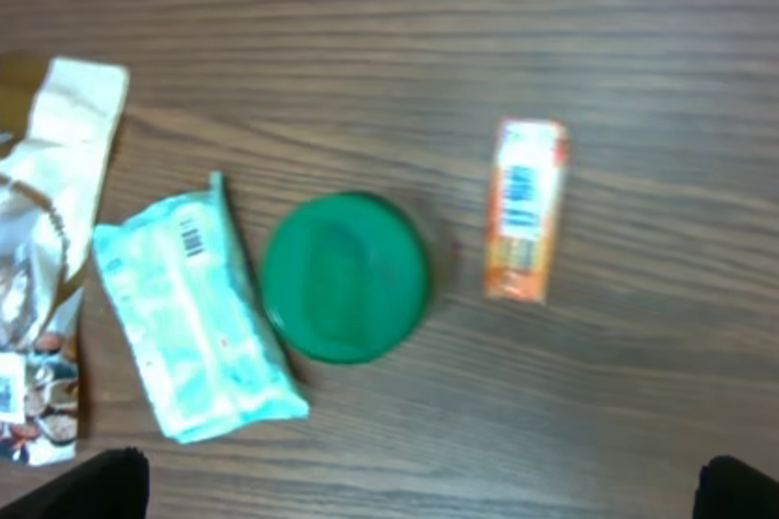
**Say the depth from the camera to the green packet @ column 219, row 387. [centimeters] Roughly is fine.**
around 31 centimeters

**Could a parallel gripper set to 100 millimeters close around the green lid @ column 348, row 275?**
yes

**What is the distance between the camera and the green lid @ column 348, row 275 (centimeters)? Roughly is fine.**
around 23 centimeters

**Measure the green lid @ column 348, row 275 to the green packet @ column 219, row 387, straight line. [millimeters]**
around 128 millimeters

